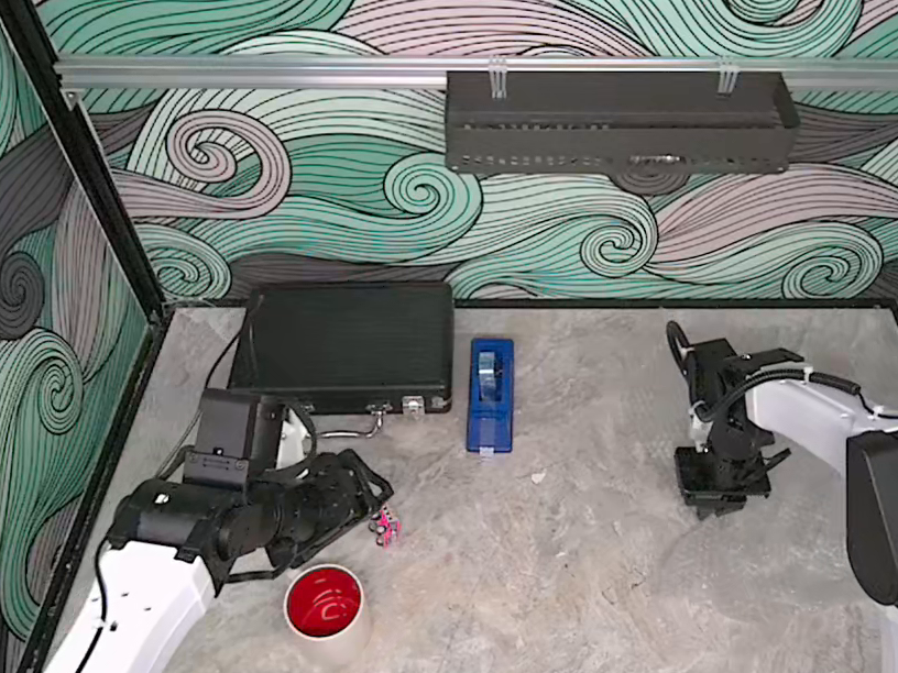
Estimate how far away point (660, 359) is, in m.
1.167
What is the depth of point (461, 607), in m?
0.922
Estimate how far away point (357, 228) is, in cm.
118.5
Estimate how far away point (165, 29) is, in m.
0.956
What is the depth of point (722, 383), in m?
0.781
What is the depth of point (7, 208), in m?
0.919
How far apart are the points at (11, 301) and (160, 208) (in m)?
0.287
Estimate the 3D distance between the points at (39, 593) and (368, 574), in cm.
40.7
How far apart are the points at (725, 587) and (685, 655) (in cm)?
10.1
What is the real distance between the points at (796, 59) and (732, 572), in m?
0.624
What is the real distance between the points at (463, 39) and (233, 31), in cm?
27.7
